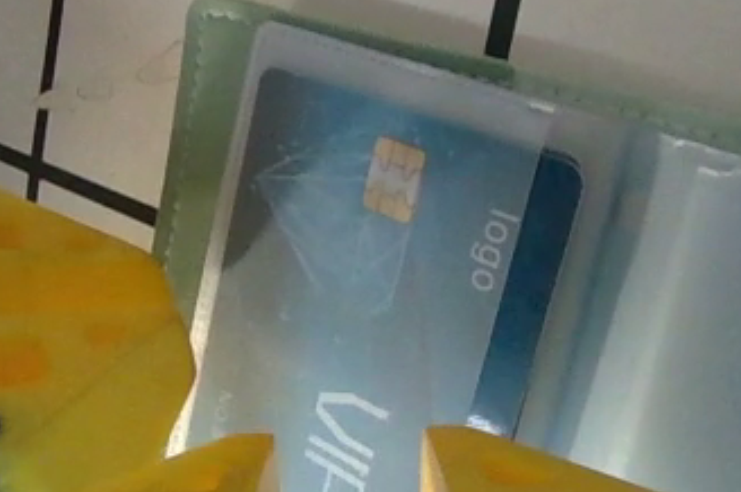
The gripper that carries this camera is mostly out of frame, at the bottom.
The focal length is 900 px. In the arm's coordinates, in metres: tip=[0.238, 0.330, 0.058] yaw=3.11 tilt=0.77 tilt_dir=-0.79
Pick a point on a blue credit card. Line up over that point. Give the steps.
Blue credit card: pixel (396, 240)
Going straight down, the gripper lands at: (493, 405)
Error right in the image ≈ -0.015 m
Error up in the image ≈ 0.023 m
Image right, in the arm's axes = (cos(yaw), sin(yaw)) = (cos(3.11), sin(3.11)) = (-1.000, 0.032)
Image up, in the arm's axes = (-sin(yaw), cos(yaw)) = (-0.032, -1.000)
Move = error right × image right + error up × image up = -0.015 × (-1.000, 0.032) + 0.023 × (-0.032, -1.000) = (0.014, -0.023) m
New position = tip + move = (0.238, 0.330) + (0.014, -0.023) = (0.252, 0.307) m
Length of the move = √(0.014² + (-0.023)²) = 0.027 m
Lined up before moving (within 0.02 m)? 0.027 ≥ 0.02, so no
